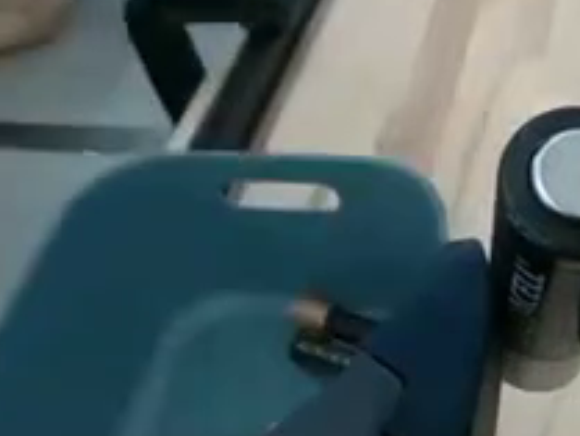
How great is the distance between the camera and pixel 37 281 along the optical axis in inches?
13.21

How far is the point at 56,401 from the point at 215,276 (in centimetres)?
7.7

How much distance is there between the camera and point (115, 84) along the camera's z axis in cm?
195.3

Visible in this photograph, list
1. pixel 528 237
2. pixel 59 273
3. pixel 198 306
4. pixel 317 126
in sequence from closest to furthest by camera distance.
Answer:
pixel 528 237 < pixel 59 273 < pixel 198 306 < pixel 317 126

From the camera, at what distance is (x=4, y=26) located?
2.049 m

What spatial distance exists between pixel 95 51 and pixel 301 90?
1644mm

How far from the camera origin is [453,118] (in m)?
0.439

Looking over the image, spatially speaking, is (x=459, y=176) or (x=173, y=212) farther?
(x=459, y=176)

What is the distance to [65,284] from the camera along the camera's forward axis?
0.346m

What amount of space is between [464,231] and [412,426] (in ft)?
1.105

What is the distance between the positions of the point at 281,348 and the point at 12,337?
0.101 m

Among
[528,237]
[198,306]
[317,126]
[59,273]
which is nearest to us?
[528,237]

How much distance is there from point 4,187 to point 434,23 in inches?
57.99

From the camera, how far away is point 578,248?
0.244 feet

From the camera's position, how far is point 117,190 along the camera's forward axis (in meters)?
0.356

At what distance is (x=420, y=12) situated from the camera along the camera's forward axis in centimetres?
49.9

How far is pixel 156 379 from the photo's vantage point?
0.379 metres

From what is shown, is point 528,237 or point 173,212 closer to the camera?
point 528,237

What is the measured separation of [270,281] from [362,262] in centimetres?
4.4

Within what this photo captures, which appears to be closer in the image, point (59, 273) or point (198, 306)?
point (59, 273)

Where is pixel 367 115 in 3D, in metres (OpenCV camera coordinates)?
(0.040, -0.052, 0.457)

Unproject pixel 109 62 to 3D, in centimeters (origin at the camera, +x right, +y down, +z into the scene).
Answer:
(-37.5, -33.6, 200.8)

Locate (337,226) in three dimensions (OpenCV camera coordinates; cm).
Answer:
(1.9, 0.3, 35.2)
